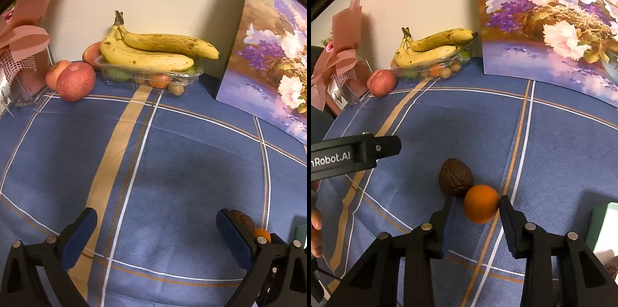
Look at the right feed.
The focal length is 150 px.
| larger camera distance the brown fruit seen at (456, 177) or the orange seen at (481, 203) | The brown fruit |
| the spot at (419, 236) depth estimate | 2.7 inches |
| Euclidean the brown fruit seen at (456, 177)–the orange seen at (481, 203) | 1.4 inches |
